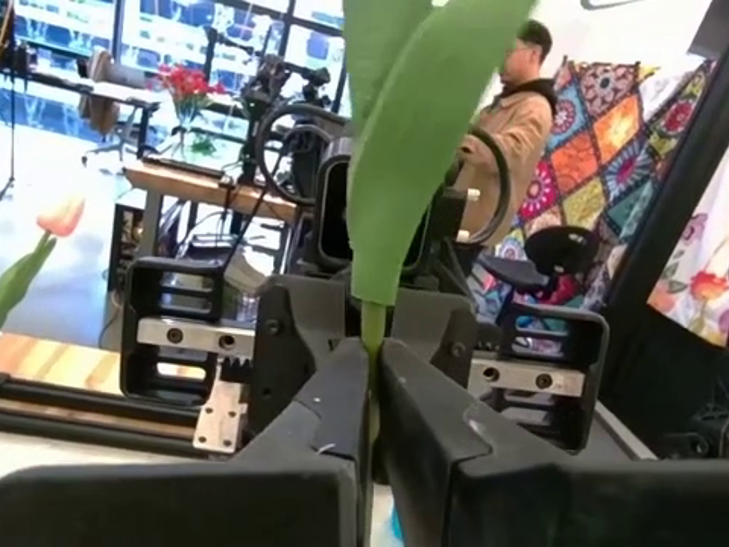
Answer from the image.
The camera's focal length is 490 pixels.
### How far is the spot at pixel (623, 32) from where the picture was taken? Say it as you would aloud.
Twelve feet.

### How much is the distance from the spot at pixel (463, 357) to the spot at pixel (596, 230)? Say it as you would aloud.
Ten feet.

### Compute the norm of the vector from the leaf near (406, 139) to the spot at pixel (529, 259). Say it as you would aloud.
Ten feet.

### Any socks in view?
No.

